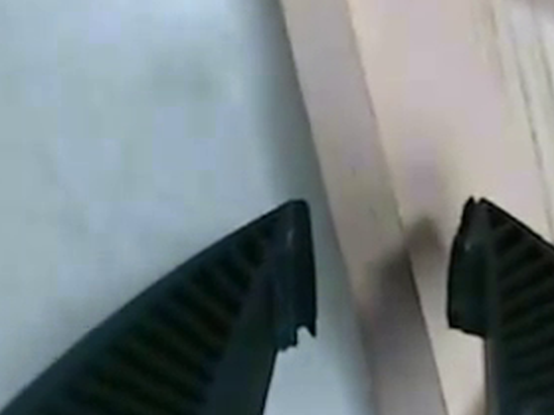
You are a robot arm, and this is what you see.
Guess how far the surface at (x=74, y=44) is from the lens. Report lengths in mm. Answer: 129 millimetres
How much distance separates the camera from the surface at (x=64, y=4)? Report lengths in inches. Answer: 5.1 inches
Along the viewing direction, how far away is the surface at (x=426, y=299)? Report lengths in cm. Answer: 12.7 centimetres
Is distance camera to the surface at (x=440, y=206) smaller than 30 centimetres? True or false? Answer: True
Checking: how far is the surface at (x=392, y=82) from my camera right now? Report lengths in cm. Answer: 12.4 centimetres
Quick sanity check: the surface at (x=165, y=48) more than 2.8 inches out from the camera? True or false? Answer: True
